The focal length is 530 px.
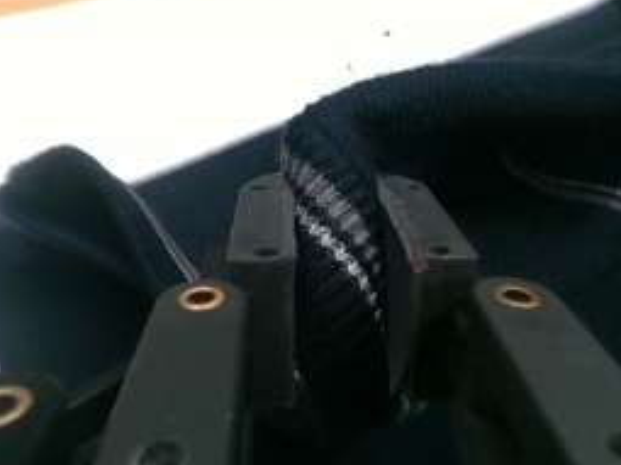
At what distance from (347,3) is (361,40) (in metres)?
0.063

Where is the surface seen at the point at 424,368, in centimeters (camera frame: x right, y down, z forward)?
(2.0, 2.4, 9.0)

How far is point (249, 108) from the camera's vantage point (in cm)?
29.7

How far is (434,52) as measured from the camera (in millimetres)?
360

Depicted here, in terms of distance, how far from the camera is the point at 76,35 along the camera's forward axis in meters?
0.348

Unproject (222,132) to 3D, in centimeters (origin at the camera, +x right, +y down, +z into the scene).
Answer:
(-4.6, -5.2, 27.9)

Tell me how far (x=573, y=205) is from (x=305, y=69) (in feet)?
0.699

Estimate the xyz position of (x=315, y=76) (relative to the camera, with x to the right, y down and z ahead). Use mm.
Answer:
(3, -95, 327)

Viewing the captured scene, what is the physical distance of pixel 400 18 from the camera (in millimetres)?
398

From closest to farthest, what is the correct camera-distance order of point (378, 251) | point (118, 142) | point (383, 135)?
point (378, 251)
point (383, 135)
point (118, 142)

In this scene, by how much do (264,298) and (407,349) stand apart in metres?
0.026

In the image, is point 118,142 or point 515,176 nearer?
point 515,176

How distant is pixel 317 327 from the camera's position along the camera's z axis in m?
0.098

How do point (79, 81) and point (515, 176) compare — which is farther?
point (79, 81)

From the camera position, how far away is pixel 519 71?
14.3 cm

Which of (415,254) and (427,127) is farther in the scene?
(427,127)

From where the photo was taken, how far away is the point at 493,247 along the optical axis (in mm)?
156

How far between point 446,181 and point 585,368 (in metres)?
0.096

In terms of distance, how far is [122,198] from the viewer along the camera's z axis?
0.533 ft

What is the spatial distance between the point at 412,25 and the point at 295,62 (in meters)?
0.106

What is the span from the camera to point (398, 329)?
0.306 ft

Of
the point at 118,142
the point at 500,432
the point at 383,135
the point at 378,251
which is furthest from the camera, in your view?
the point at 118,142
